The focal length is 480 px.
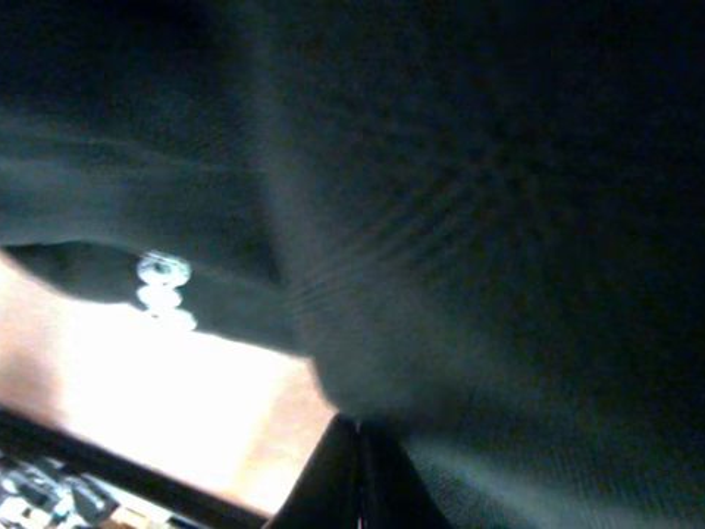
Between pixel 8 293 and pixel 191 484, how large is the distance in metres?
0.204

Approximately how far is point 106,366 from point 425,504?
0.716 ft

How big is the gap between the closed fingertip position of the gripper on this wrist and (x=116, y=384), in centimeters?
19.9

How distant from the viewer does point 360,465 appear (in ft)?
0.245

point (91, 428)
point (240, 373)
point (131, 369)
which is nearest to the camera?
point (240, 373)

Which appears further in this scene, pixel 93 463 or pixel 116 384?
pixel 93 463

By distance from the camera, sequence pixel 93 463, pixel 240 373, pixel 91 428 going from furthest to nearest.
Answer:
pixel 93 463 > pixel 91 428 > pixel 240 373

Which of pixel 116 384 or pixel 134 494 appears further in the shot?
pixel 134 494

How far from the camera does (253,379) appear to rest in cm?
18.0

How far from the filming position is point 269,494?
0.286 meters

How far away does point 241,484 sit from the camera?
0.961 feet

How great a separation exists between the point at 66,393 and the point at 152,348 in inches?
5.85

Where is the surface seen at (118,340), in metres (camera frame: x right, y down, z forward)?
(-0.100, 0.032, 0.205)

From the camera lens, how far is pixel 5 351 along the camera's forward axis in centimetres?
28.8

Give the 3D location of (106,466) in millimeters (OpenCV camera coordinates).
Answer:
(-196, 161, 380)

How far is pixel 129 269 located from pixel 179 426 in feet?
0.544

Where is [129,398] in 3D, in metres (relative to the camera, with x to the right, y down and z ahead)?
(-0.119, 0.072, 0.256)

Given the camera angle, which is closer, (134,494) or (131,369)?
(131,369)

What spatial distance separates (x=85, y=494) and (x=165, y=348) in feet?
0.993

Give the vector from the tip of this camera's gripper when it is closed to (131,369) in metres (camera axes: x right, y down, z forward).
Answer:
(-0.104, 0.014, 0.129)

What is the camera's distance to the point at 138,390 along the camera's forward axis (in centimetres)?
24.1

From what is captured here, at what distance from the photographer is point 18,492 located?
0.434 meters

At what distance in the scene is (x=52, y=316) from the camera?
0.706 ft

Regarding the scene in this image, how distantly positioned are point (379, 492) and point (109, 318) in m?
0.164

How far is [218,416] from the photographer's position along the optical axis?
0.223 meters
